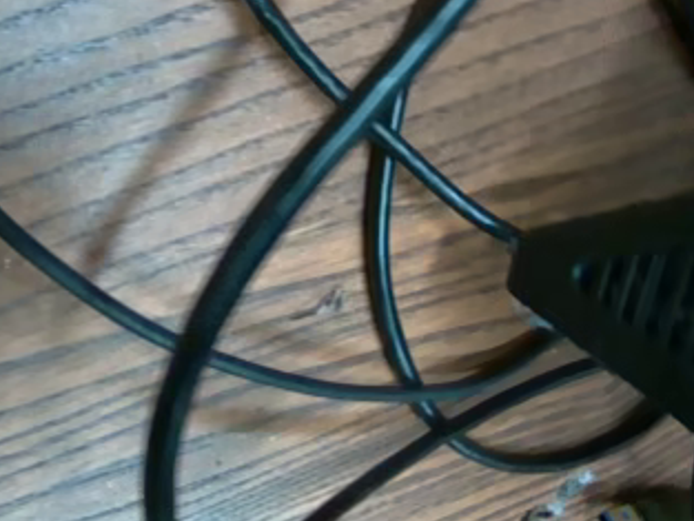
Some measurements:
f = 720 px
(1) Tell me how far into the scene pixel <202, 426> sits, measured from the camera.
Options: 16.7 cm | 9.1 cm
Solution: 16.7 cm
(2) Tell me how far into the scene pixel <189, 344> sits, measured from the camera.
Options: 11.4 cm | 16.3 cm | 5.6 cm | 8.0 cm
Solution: 16.3 cm
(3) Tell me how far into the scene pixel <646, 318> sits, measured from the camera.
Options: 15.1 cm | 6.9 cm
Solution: 15.1 cm
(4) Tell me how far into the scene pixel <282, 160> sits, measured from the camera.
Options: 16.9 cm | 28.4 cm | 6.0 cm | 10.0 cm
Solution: 16.9 cm
